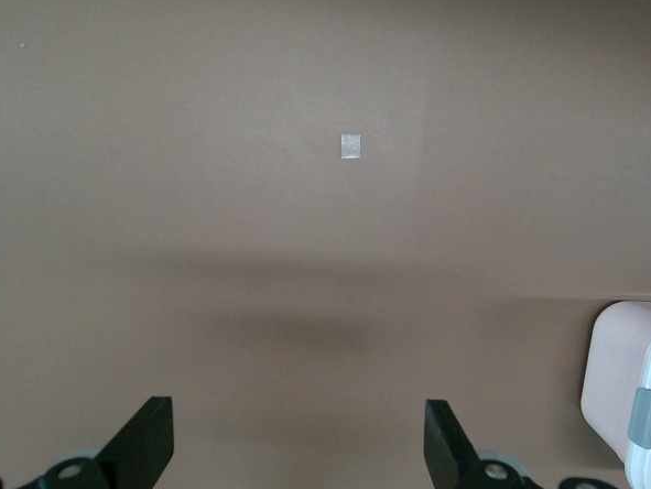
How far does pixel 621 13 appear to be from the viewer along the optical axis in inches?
20.82

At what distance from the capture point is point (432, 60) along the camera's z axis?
53.0 centimetres

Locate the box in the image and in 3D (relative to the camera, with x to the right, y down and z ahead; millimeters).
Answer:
(616, 369), at (361, 155, 523)

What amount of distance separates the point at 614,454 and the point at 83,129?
2.837 feet

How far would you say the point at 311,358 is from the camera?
23.12 inches

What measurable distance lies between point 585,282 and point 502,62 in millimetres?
316

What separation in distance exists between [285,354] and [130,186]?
0.983 feet

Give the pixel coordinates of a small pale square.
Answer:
[349,145]

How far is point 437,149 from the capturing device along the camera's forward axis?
1.798ft

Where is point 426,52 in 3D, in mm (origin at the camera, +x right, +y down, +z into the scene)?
(126, -239, 529)

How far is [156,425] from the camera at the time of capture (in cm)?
13.7

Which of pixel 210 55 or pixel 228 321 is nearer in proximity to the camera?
pixel 210 55

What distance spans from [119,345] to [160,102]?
325 mm

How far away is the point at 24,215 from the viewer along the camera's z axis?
546mm

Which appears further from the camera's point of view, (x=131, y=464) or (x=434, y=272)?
(x=434, y=272)

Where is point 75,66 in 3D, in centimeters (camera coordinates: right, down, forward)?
(-30.6, -21.7, 52.0)

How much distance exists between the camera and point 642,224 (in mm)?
571

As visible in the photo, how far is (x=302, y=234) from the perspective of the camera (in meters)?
0.560

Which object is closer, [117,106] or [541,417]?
[117,106]
